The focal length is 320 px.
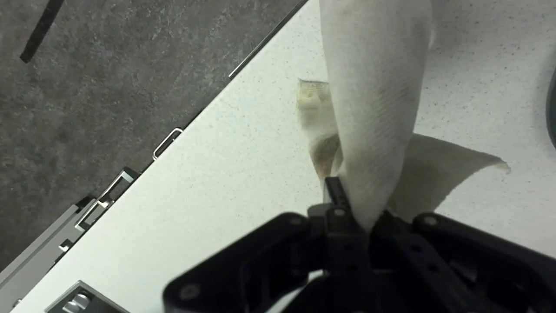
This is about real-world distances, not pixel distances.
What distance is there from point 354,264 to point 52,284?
3.341 feet

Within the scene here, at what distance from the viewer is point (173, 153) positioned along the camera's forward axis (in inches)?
19.78

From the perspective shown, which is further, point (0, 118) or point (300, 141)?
point (0, 118)

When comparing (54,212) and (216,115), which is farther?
(54,212)

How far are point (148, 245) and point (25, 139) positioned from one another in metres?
1.560

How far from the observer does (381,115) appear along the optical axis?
0.481ft

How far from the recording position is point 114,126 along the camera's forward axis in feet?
5.116

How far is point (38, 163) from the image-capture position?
1.824 meters

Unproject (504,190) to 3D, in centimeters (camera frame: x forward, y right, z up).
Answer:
(42.1, 29.8, -4.4)

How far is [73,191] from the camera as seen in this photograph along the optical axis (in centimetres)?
190.0

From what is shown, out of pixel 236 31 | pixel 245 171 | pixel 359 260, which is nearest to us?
pixel 359 260

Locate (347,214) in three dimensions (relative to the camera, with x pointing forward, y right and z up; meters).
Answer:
(0.127, 0.027, -0.023)

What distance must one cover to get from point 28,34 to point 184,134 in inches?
54.07

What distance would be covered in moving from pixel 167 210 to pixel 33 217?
2.102 m

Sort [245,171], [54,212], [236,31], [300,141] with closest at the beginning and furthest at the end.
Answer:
[300,141]
[245,171]
[236,31]
[54,212]

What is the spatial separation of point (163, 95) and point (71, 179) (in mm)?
904

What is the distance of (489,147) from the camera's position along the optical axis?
39.1 cm

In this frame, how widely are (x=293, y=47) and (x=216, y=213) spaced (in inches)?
12.74

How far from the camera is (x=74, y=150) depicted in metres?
1.707

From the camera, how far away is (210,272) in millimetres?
93

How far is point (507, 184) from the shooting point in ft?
1.362

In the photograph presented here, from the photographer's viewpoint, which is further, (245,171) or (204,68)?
(204,68)

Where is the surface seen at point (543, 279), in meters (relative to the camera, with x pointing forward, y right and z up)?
(0.090, 0.075, -0.035)
